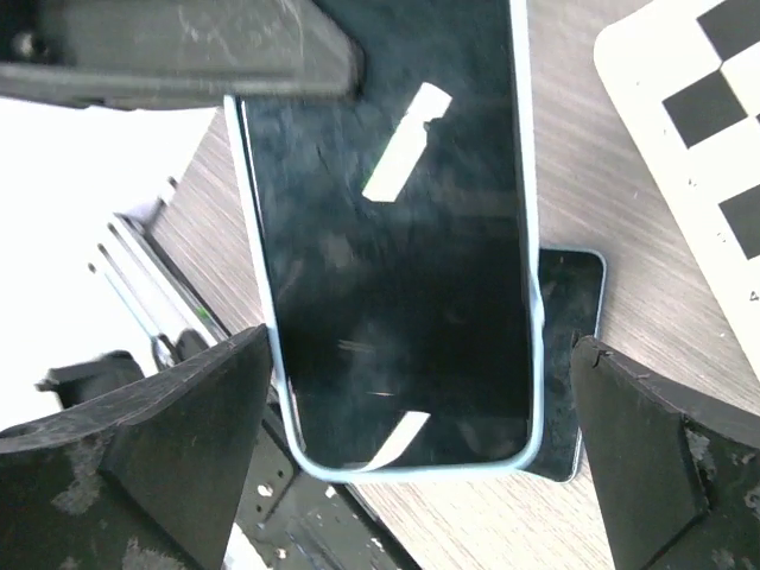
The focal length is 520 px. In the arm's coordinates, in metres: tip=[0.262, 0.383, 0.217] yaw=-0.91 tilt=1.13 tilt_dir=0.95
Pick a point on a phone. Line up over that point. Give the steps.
Phone: at (390, 198)
Spot straight below the gripper: (418, 344)
Error right in the image ≈ 0.004 m
Error up in the image ≈ 0.038 m
Image right, in the arm's axes = (cos(yaw), sin(yaw)) = (cos(-0.91), sin(-0.91)) = (0.614, -0.790)
Image up, in the arm's axes = (-sin(yaw), cos(yaw)) = (0.790, 0.614)
Move = error right × image right + error up × image up = 0.004 × (0.614, -0.790) + 0.038 × (0.790, 0.614) = (0.032, 0.020) m
Goal = tip + move = (0.262, 0.383) + (0.032, 0.020) = (0.294, 0.403) m
Distance to move = √(0.032² + 0.020²) = 0.038 m
Lined up already (within 0.02 m)? 0.038 ≥ 0.02, so no
